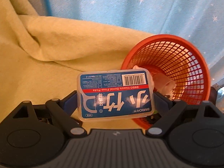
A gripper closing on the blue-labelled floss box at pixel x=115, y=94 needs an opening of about 4.6 centimeters.
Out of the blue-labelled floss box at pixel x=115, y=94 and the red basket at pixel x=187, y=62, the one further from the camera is the red basket.
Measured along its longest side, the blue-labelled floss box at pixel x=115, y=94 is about 7.5 centimeters.
